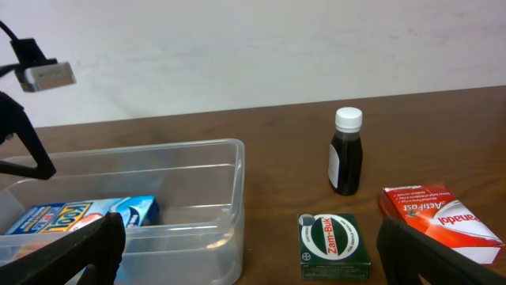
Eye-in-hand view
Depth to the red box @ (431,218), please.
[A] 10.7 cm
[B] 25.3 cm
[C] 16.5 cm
[B]
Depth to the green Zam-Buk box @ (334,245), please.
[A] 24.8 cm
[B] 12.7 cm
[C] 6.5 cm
[A]
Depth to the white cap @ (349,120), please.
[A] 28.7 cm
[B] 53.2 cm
[A]
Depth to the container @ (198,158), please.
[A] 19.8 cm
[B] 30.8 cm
[B]
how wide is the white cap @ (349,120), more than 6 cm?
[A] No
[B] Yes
[A]
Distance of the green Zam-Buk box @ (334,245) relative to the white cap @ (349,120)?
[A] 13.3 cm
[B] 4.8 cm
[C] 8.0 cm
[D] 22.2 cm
[A]
